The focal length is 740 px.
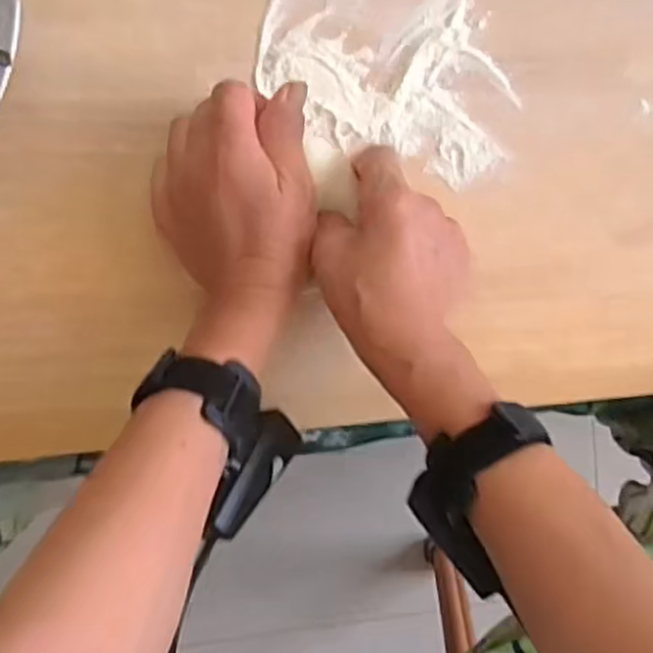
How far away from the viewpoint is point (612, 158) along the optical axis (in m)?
0.463

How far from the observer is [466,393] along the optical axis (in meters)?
0.355

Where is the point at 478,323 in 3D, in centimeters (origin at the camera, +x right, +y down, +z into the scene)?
(9.8, -0.2, 46.4)

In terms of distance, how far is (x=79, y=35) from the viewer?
1.469ft

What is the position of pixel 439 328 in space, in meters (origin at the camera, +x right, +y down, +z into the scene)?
(0.060, 0.001, 0.385)

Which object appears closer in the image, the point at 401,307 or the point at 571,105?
the point at 401,307

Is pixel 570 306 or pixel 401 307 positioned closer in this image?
pixel 401 307

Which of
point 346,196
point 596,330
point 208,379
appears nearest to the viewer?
point 208,379

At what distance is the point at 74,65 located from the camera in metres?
0.450

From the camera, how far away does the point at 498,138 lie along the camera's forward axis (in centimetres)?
46.3

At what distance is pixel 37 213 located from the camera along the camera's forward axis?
46.2 cm

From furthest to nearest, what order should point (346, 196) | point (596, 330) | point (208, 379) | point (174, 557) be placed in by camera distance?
1. point (596, 330)
2. point (346, 196)
3. point (208, 379)
4. point (174, 557)

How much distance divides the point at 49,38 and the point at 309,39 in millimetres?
150

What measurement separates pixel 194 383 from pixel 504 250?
0.707 feet

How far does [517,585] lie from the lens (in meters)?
0.327

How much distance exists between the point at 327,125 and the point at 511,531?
269mm

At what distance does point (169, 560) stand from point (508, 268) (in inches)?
10.25

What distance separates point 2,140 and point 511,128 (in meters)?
0.308

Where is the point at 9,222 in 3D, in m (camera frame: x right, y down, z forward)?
(-0.182, -0.063, 0.463)

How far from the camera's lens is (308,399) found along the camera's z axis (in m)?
0.505

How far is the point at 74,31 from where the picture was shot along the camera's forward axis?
44.8 centimetres

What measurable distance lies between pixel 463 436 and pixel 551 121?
0.770ft
